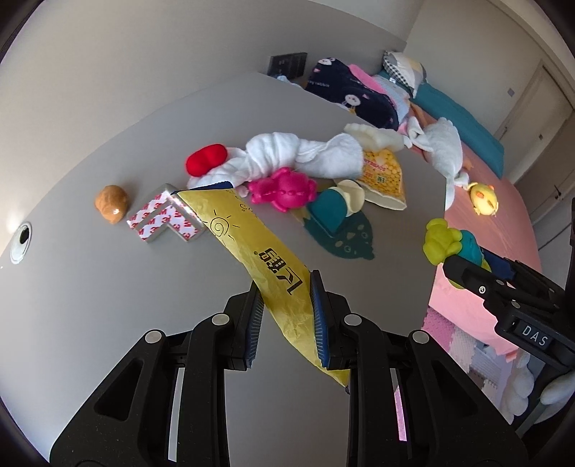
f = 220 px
<question>Estimate the distance from the camera to point [236, 337]. Use centimeters. A rough figure will do.</question>
<answer>7 cm.</answer>
<question>I want to know how far point [263, 198] is from the camera. Use centimeters. A rough figure will do.</question>
<answer>21 cm.</answer>
<question>I want to know how far point [236, 337] is from point [263, 198]. Use centimeters. A rough figure will do.</question>
<answer>15 cm.</answer>
<question>Guess how far point [268, 175] is from the lens. Use centimeters. A rough figure will do.</question>
<answer>23 cm.</answer>
<question>Find the distance between point [287, 212] and point [290, 164]. Use centimeters. A rough figure will do.</question>
<answer>5 cm.</answer>
<question>How far away from the viewer does point [281, 409] sit (centimeters)? A rough figure will do.</question>
<answer>14 cm.</answer>
<question>Give the depth of point [215, 165] relative to the camera. Use centimeters. A rough figure will do.</question>
<answer>22 cm.</answer>
<question>Not the pixel distance, the real one: how far is point [281, 409] from point [268, 175] (centimeters)? A rough figure will do.</question>
<answer>23 cm.</answer>
